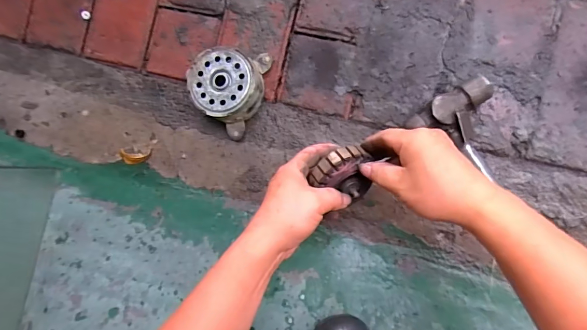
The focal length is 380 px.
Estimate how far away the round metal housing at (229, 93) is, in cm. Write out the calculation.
Opposite edges: (232, 47), (232, 140)
Real span ≈ 13.8 cm
Span in pixels = 140 − 47 = 93 px
Depth = focal length × real span ÷ span in pixels = 380 × 13.8 ÷ 93 = 56.4 cm
